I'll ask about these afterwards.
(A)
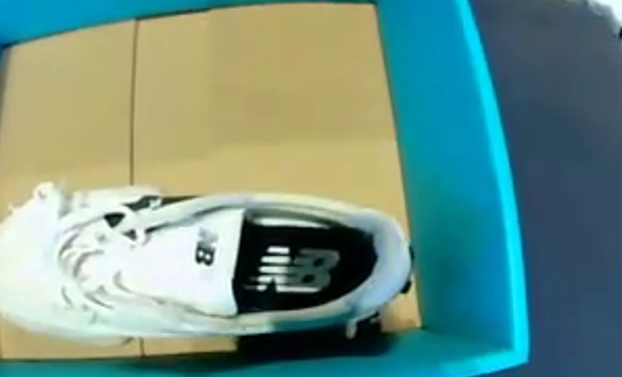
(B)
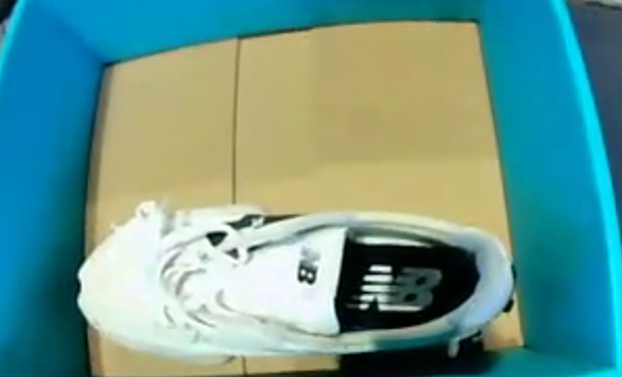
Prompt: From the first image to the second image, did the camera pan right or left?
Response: Left.

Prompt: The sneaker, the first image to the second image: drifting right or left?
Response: Right.

